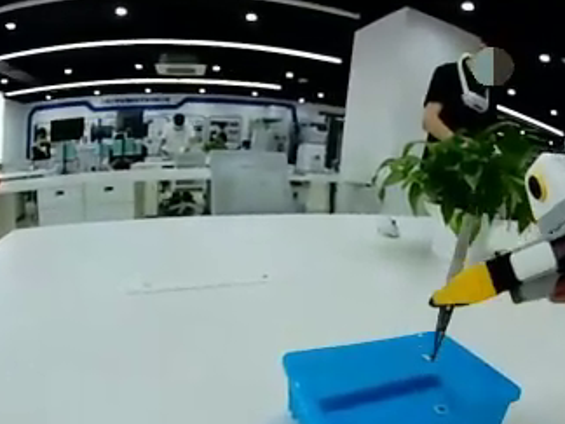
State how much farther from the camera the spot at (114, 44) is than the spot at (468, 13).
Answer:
~1.25m.
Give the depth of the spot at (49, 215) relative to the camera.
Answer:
~2.25m.
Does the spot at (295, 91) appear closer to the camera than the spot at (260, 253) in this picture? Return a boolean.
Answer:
False
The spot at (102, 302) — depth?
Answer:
~0.48m.
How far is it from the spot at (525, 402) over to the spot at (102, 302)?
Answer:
~0.55m.
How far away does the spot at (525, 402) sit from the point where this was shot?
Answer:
~0.27m.
